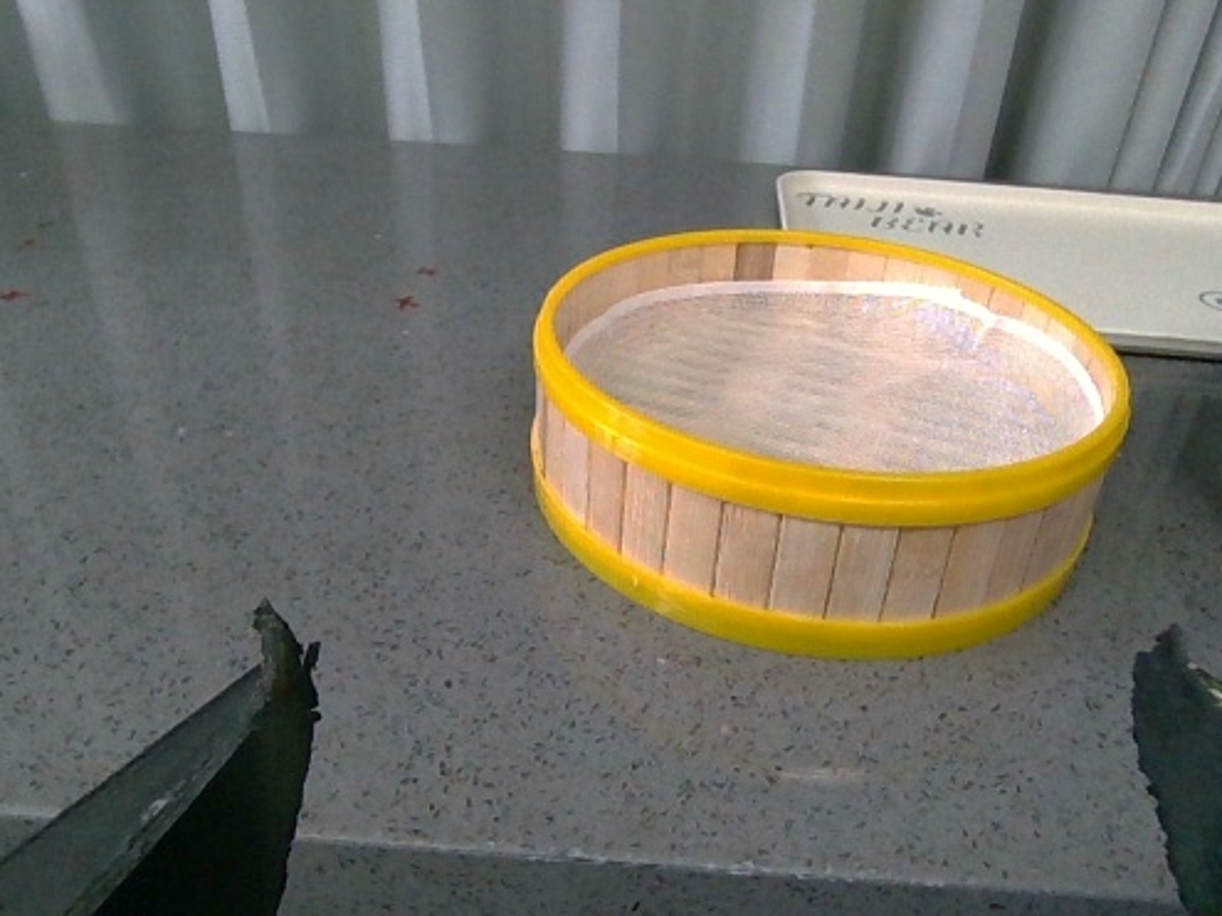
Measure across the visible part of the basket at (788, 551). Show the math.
True span: about 18.7 cm
Edges: (536, 404), (1098, 484)
Span in the image = sqrt((1098 - 536)^2 + (484 - 404)^2) = 568 px
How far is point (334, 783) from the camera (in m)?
0.263
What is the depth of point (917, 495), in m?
0.282
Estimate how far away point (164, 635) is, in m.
0.308
